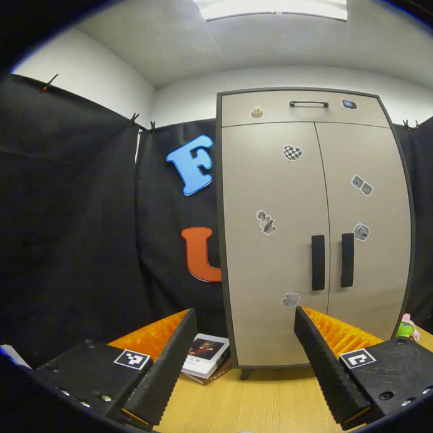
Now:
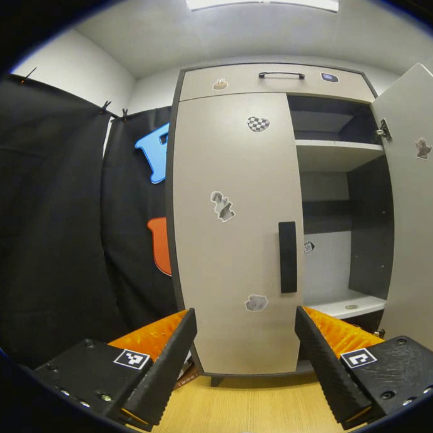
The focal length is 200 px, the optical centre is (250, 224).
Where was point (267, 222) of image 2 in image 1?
[302, 235]
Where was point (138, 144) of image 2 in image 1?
[169, 157]
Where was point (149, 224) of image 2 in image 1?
[183, 233]
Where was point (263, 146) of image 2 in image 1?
[297, 172]
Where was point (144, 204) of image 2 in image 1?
[178, 214]
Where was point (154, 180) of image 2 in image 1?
[187, 192]
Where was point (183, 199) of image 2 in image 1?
[232, 217]
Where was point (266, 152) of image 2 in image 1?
[300, 178]
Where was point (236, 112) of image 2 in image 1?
[274, 141]
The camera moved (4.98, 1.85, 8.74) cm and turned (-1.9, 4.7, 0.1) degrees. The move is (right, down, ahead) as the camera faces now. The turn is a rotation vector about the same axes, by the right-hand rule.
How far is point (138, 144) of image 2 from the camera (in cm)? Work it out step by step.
Match in image 1: (169, 157)
Lens distortion: too large to triangulate
Depth by eye: about 81.0 cm
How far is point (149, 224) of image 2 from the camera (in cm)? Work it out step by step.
Match in image 1: (183, 233)
Lens distortion: too large to triangulate
Depth by eye: about 81.7 cm
